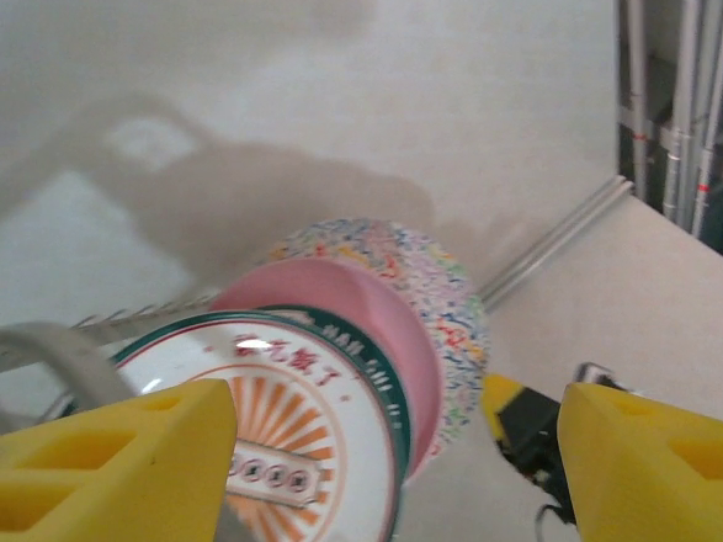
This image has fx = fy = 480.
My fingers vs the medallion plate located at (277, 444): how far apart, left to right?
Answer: Left 6.6 cm
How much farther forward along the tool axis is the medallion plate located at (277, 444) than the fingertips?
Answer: About 11.0 cm
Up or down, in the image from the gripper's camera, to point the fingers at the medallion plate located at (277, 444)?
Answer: Down
